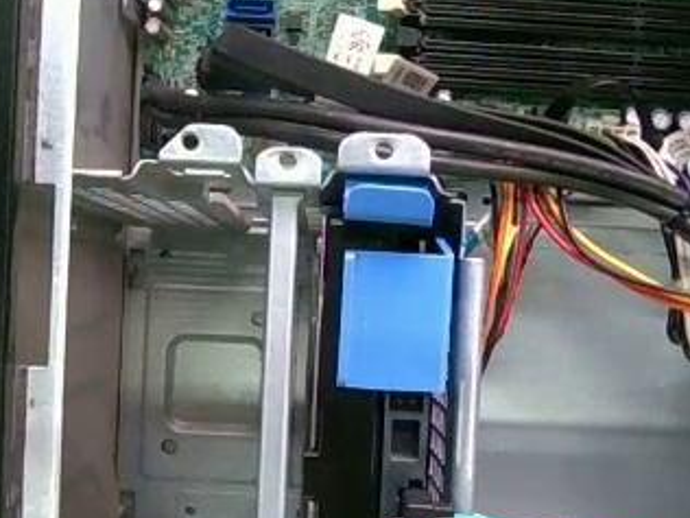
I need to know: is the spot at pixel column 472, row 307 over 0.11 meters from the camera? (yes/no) yes
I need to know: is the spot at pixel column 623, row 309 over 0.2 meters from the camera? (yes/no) yes
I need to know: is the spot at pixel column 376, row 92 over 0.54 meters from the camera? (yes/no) no
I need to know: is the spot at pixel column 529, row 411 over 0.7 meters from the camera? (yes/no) no
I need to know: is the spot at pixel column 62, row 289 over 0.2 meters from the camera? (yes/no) no
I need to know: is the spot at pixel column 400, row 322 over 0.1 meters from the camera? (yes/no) yes
